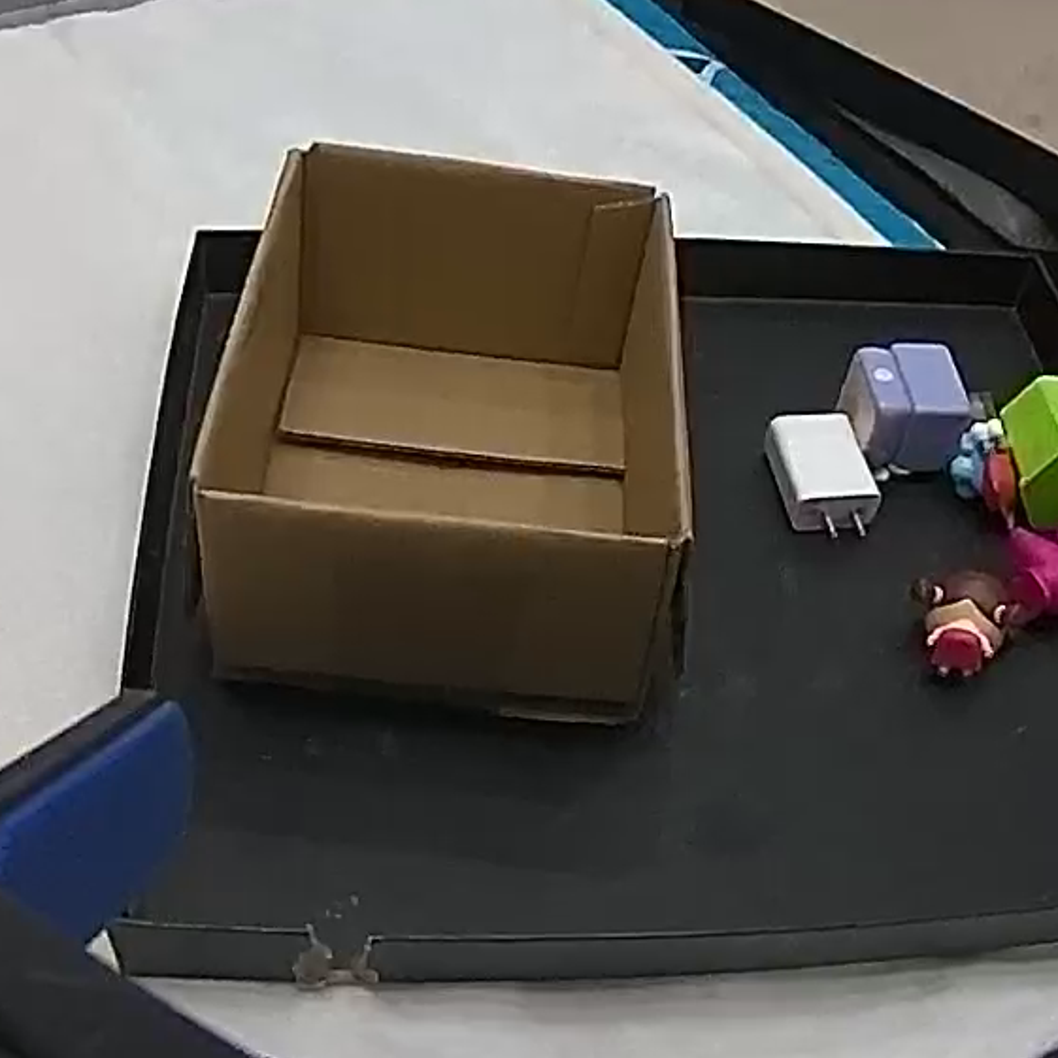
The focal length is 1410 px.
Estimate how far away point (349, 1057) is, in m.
0.35
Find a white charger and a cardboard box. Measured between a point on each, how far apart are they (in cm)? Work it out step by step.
White charger: at (825, 478), depth ≈ 52.2 cm
Cardboard box: at (442, 472), depth ≈ 50.5 cm
Offset across the image ≈ 14.1 cm
Depth offset = 52.2 − 50.5 = 1.7 cm
Total distance = √(offset across the image² + depth offset²) = √(14.1² + 1.7²) = 14.2 cm
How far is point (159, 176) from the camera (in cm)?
63.2
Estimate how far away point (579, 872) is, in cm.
40.2
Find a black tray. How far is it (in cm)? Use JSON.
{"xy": [670, 868], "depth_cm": 40.9}
